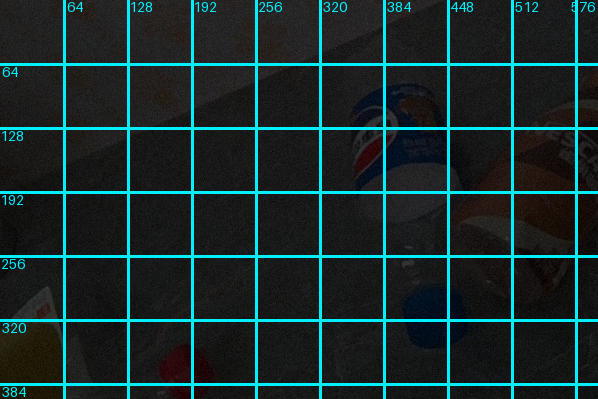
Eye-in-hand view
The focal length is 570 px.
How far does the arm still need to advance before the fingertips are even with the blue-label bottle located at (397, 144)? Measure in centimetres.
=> 23.3
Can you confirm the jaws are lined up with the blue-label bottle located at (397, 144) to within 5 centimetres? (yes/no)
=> No
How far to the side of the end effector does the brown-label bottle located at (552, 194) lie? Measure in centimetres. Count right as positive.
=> 9.7
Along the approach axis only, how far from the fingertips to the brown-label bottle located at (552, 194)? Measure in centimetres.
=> 15.3
